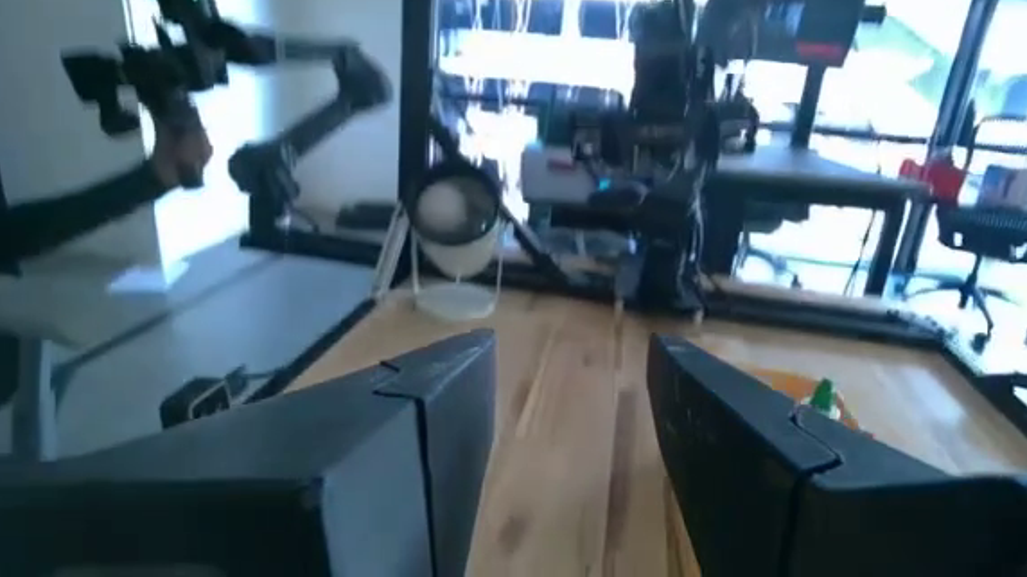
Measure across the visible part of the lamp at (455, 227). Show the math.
Physical span ≈ 19.8 cm
Edge pixels: (448, 160), (465, 319)
Apparent span = √((465 - 448)² + (319 - 160)²) = 160 px
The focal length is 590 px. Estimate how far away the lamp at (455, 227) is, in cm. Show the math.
Distance from the camera = focal length · physical span / apparent span = 590 · 19.8 / 160 = 73.0 cm
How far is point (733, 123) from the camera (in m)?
0.564
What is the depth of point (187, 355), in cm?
208.5
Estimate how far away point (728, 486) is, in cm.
7.4
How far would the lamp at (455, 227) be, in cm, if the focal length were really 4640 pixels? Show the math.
Distance from the camera = focal length · physical span / apparent span = 4640 · 19.8 / 160 = 574.2 cm
